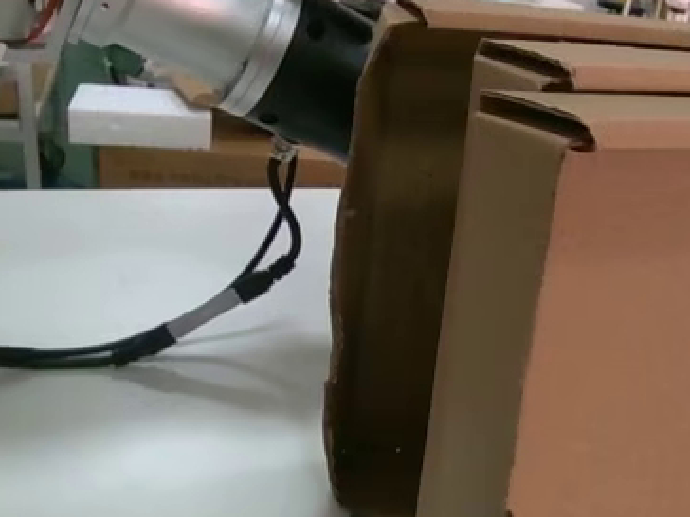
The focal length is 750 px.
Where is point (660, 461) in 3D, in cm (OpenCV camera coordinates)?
(11.6, 7.5, 26.7)

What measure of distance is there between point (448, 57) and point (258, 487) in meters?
0.233

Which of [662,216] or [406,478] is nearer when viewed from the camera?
[662,216]

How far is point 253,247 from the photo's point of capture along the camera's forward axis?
615mm

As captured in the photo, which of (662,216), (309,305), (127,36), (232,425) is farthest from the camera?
(309,305)

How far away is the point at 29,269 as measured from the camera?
21.58 inches

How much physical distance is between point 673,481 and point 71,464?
28.9 centimetres

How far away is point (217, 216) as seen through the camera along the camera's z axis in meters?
0.659

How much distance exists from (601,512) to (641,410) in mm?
42

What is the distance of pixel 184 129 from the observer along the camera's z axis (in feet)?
5.276

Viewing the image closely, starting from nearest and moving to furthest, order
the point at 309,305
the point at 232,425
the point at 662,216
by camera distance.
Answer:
the point at 662,216, the point at 232,425, the point at 309,305

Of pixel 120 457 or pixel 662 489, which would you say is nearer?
pixel 662 489

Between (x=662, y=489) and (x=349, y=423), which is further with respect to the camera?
(x=349, y=423)

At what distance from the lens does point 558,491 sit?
10.22 inches

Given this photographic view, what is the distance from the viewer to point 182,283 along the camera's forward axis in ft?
1.824

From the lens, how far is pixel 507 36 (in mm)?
279

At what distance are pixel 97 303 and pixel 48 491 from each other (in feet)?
0.569

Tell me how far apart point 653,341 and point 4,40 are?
0.985 ft

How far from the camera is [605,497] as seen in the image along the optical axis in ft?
0.871

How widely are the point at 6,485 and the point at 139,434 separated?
7.0 centimetres

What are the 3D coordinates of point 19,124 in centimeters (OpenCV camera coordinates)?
(-71.3, -29.6, 166.0)

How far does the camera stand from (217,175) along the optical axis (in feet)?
5.432

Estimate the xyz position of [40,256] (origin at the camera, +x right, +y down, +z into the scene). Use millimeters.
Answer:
(-228, -1, 566)
